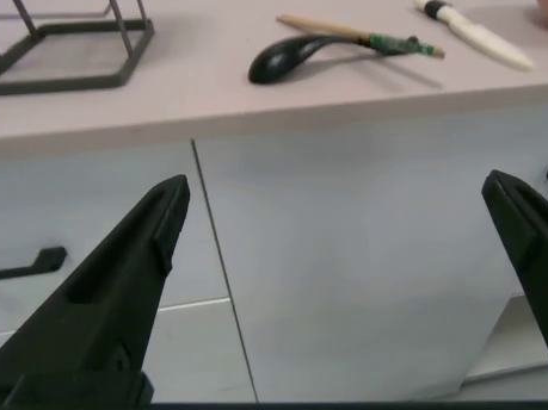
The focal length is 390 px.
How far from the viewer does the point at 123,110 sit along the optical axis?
0.304m

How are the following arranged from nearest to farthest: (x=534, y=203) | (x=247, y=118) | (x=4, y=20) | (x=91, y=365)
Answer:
(x=91, y=365)
(x=534, y=203)
(x=247, y=118)
(x=4, y=20)

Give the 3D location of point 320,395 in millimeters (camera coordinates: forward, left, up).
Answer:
(651, -79, -321)

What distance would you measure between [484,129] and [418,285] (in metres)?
0.222

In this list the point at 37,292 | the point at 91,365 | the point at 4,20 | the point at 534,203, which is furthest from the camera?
the point at 4,20

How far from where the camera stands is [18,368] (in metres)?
0.071

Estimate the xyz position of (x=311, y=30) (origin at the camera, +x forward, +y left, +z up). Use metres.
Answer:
(0.414, -0.040, 0.185)

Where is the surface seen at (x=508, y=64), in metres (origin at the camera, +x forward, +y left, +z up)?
(0.324, -0.204, 0.123)

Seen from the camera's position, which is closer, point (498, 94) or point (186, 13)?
point (498, 94)

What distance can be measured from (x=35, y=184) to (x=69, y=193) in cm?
2.5

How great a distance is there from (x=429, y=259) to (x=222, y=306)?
246mm

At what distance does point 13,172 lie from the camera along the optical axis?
0.317 metres

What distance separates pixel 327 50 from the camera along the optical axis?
1.199 feet

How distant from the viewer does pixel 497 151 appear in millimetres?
349

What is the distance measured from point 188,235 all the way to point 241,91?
0.474 feet

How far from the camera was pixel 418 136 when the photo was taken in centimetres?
32.7

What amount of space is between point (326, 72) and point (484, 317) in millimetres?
451

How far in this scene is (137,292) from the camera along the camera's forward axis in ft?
0.313

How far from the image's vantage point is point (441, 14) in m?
0.418

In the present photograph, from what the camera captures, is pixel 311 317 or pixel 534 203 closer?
pixel 534 203

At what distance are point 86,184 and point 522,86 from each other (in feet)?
1.170

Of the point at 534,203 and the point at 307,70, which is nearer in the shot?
the point at 534,203

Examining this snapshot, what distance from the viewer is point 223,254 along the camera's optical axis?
397 mm
